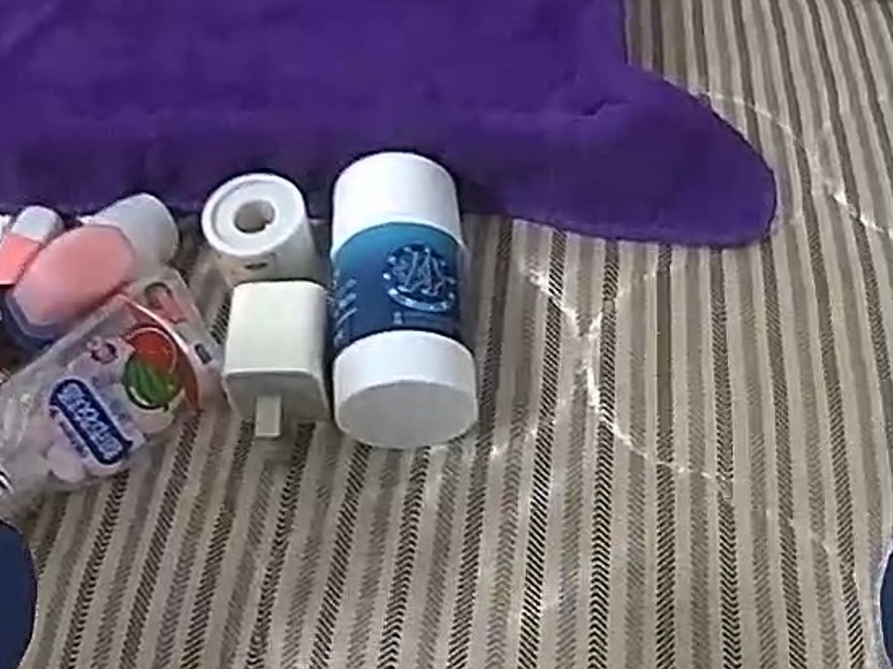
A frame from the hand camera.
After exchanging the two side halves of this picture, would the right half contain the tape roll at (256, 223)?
yes
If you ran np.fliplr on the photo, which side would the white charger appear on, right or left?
right
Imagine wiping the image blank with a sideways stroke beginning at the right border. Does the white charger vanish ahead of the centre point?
no
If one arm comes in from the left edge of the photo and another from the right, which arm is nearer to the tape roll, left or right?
left
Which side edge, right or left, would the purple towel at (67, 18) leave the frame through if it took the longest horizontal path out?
right
